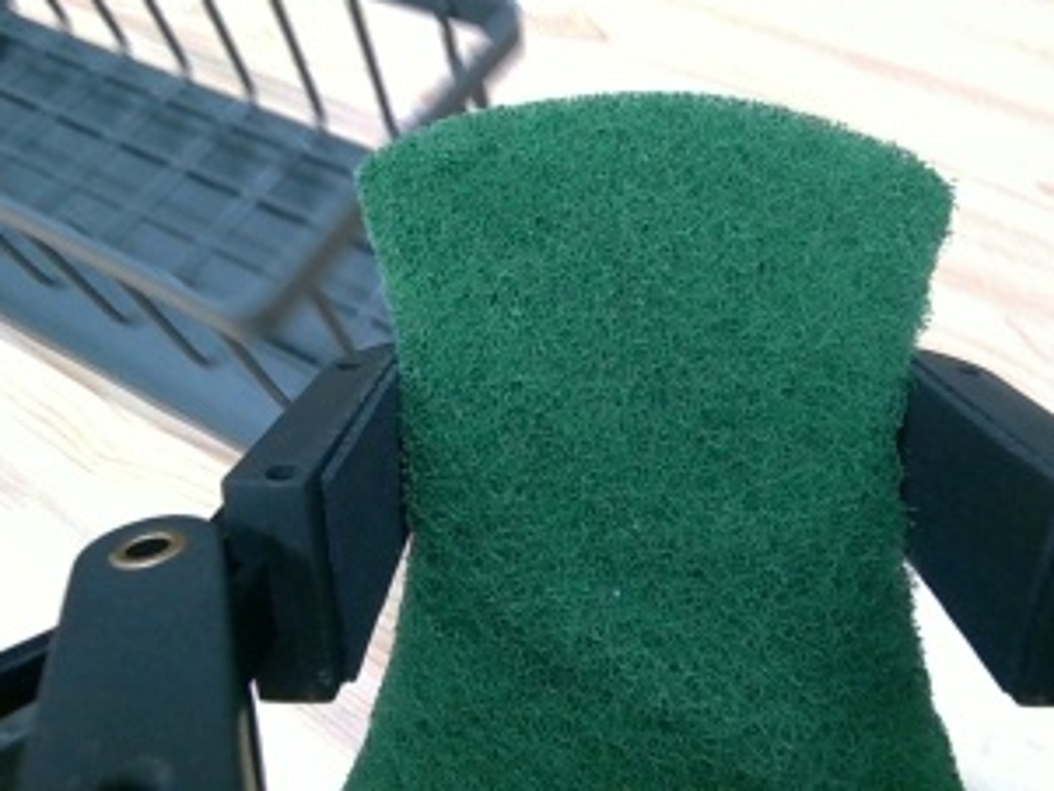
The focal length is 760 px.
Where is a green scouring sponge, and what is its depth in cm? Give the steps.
Pixel: (656, 253)
Endpoints: (407, 440), (893, 444)
Size in pixels = √((893 - 407)² + (444 - 440)²) = 486 px
Physical size ≈ 5.4 cm
Depth = focal length × physical size / size in pixels = 760 × 5.4 / 486 = 8.4 cm
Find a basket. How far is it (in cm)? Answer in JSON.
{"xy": [120, 106], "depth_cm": 25.1}
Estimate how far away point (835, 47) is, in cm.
30.6
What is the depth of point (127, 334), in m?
0.225
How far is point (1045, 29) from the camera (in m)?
0.308
